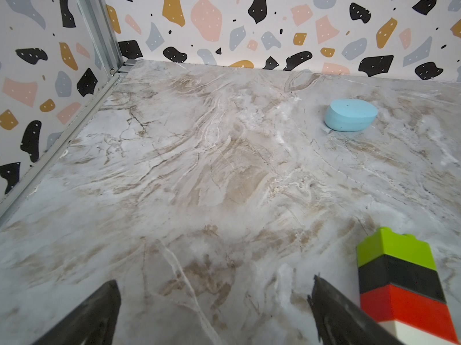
If the gripper moves 0.02 meters in the direction it points, is it still short of the lime brick at (393,247), or not? Answer: yes
teleop check: sideways distance from claw to the lime brick at (393,247) (meters)? Answer: About 0.129 meters to the right, I think.
